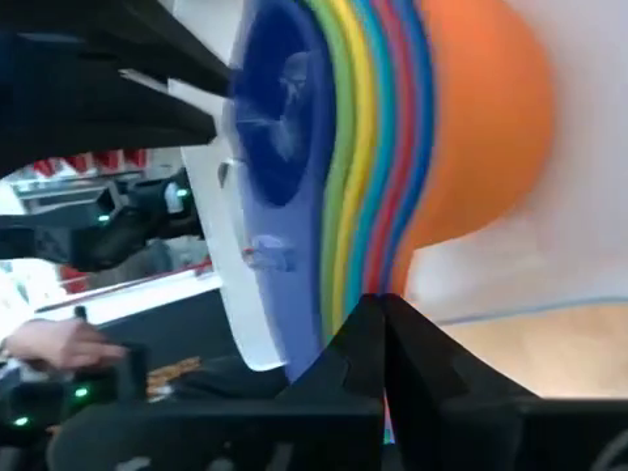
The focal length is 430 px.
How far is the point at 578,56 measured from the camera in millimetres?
101

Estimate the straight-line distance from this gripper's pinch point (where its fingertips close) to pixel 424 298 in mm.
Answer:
75

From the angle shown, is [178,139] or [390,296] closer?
[390,296]

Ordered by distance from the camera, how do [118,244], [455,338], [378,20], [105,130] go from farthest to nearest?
[118,244], [455,338], [105,130], [378,20]

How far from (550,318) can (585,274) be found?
0.020 meters

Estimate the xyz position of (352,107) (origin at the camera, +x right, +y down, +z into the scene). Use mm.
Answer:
(9, -30, 99)

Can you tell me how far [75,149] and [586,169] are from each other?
0.149 meters

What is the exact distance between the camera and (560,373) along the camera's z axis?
12.4 centimetres

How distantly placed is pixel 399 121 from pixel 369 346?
52 mm

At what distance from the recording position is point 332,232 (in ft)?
0.350

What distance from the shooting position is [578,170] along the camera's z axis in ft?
0.350

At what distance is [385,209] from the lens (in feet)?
0.332

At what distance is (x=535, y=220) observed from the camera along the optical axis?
0.121 metres

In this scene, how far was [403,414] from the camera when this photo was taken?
0.080 m

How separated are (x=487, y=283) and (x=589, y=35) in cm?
8.0

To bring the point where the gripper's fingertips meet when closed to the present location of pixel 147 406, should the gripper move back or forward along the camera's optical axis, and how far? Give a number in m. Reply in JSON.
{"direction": "back", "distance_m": 0.072}

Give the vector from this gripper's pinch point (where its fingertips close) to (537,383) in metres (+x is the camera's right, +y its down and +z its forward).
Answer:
(0.055, 0.030, 0.025)

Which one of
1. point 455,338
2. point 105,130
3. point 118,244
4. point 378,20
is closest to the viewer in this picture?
point 378,20

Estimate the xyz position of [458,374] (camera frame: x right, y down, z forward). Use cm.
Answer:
(2.2, 2.1, 6.3)

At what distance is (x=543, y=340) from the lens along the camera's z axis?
0.127 meters

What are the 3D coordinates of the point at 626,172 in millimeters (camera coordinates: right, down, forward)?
(76, -15, 97)

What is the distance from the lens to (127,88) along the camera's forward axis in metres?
0.136

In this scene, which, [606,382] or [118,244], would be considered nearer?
[606,382]

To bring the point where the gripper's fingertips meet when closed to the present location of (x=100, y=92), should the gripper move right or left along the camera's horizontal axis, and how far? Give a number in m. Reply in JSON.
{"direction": "left", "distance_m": 0.083}

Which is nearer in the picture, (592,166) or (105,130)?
(592,166)
